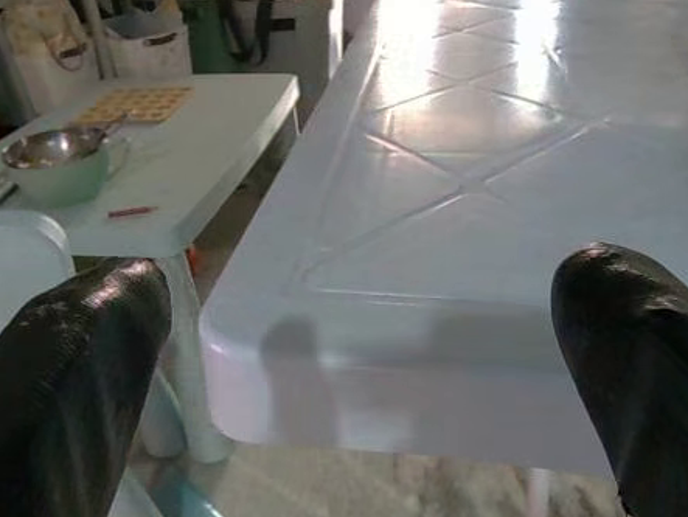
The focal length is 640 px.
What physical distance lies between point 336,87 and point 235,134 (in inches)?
26.13

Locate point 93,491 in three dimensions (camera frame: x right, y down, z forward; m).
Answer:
(-0.030, 0.028, 0.074)

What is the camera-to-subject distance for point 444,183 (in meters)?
0.28

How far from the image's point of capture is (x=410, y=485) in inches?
38.05

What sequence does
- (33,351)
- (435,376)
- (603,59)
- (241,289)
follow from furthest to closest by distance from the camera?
(603,59), (241,289), (435,376), (33,351)

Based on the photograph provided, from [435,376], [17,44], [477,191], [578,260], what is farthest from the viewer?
[17,44]

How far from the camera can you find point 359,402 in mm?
183

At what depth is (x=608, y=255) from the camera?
0.09m

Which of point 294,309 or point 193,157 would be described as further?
point 193,157

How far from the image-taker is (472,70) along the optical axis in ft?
1.45

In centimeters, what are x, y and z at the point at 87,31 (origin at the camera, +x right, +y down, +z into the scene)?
(-62.1, -55.0, 148.7)

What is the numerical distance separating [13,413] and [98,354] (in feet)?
0.05

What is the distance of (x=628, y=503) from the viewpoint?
0.274ft

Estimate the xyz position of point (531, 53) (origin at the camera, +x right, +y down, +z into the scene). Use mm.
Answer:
(142, -156, 478)

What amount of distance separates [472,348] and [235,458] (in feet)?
3.00

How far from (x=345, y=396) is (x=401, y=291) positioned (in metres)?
0.04

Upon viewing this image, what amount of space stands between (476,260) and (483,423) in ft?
0.21

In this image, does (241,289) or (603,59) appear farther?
(603,59)

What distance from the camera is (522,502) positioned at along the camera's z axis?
3.067 feet

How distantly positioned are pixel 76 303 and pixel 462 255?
16.9 centimetres

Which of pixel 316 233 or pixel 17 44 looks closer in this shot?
pixel 316 233

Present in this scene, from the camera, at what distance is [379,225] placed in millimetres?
247

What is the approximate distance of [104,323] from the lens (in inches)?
3.03
